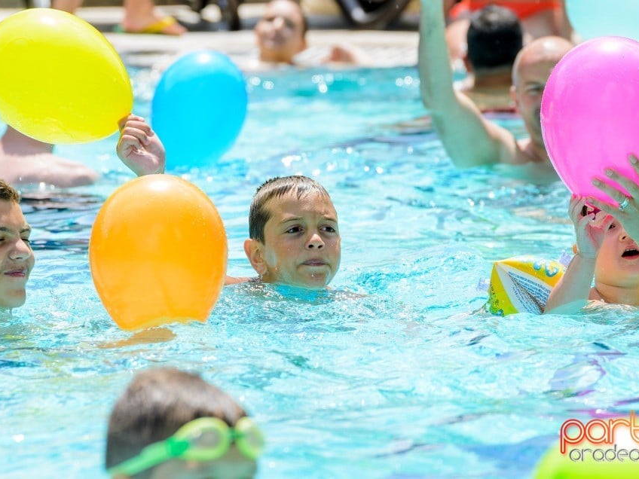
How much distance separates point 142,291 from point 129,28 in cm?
2096

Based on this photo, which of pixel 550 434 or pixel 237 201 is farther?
pixel 237 201

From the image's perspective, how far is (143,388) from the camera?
4.54 m

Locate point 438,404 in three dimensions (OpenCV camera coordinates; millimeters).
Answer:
(373, 520, 6726)

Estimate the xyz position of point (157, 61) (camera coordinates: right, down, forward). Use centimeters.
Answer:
(-178, -195, 2341)

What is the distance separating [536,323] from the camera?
8.09 meters

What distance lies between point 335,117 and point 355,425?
14050mm

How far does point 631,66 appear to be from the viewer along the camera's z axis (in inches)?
284

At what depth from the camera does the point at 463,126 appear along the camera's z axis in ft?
44.4

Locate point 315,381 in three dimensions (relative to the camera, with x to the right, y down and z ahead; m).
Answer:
(-0.01, 0.47, 7.13)

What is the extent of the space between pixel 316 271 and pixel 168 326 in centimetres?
160

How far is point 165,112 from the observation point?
14260 mm

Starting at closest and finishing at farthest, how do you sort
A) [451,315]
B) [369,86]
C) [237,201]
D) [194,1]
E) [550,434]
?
1. [550,434]
2. [451,315]
3. [237,201]
4. [369,86]
5. [194,1]

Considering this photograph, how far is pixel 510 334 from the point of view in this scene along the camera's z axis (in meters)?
7.94

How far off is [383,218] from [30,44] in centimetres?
507

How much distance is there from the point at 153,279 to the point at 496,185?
721 centimetres

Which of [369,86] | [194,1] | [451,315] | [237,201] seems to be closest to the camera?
[451,315]

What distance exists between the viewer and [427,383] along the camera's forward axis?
7031 mm

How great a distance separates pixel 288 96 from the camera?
22360 millimetres

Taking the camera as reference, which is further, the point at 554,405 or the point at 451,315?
the point at 451,315

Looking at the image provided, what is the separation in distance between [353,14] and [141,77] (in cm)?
751

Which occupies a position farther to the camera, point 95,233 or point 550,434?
point 95,233

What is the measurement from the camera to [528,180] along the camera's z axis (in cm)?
1421
